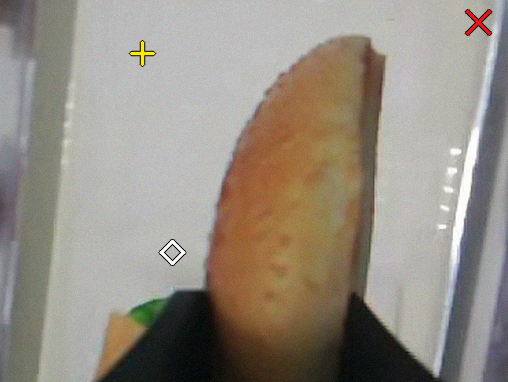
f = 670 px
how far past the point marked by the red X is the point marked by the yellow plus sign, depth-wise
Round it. 8 centimeters.
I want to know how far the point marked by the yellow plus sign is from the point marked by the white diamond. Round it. 11 centimeters.
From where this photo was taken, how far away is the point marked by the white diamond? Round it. 38 centimeters.
